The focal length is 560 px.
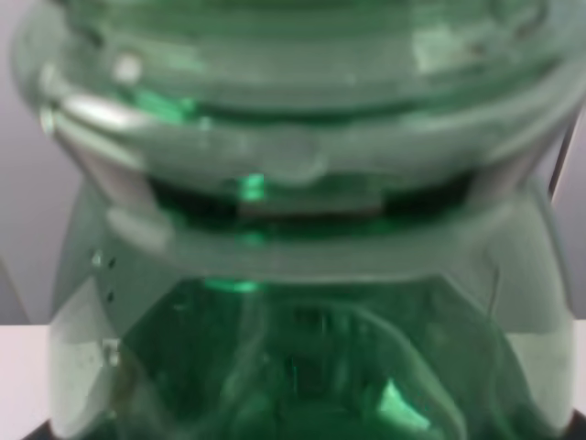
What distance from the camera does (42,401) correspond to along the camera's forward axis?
28.7 cm

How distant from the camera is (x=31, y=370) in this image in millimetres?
298

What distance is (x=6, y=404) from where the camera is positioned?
280mm
